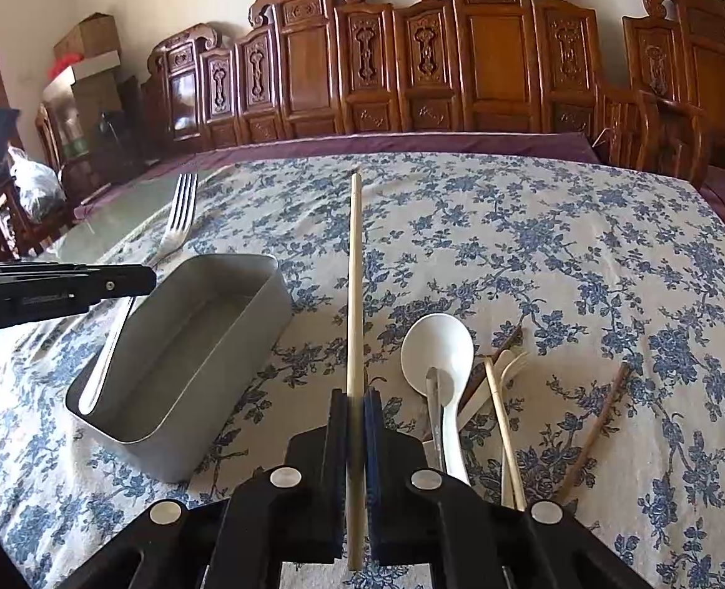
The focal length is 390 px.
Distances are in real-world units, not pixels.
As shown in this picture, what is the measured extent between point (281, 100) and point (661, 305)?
1498mm

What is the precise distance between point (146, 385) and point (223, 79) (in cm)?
160.9

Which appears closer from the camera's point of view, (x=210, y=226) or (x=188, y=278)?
(x=188, y=278)

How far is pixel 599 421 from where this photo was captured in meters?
0.21

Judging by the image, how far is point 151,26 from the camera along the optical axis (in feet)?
4.69

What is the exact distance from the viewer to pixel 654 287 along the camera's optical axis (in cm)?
30.5

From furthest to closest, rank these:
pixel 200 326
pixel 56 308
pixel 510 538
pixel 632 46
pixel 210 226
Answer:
1. pixel 632 46
2. pixel 210 226
3. pixel 200 326
4. pixel 56 308
5. pixel 510 538

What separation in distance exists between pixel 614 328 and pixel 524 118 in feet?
3.50

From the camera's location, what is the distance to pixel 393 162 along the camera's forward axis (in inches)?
25.99

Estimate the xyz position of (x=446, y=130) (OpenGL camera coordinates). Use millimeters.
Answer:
(290, 565, -1217)

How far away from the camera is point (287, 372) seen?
0.981 ft

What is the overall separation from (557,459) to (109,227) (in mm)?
876

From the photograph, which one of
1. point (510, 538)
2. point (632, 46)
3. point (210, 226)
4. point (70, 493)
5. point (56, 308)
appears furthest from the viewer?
point (632, 46)

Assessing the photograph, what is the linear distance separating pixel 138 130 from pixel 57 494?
6.649 ft

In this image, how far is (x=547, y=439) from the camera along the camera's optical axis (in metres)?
0.21

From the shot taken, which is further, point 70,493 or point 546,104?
point 546,104

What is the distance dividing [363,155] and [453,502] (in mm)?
718

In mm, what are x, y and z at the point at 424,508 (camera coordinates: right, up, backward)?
(12, -42, -67)

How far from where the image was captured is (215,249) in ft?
1.62

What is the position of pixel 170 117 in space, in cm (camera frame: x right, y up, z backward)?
(-97.6, 91.9, -164.4)

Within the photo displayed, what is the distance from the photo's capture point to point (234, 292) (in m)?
0.38

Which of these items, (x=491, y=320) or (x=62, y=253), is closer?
(x=491, y=320)

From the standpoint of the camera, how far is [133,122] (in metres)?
1.66
